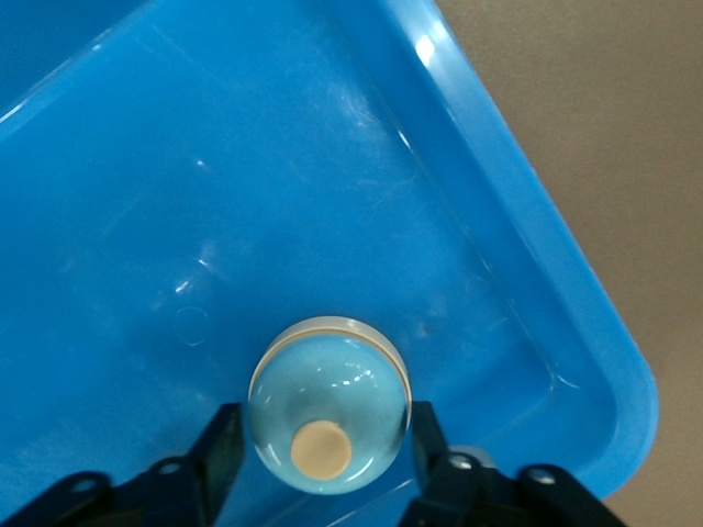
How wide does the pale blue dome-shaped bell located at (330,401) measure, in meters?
approx. 0.059 m
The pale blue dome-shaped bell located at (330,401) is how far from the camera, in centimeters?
approx. 13.8 cm
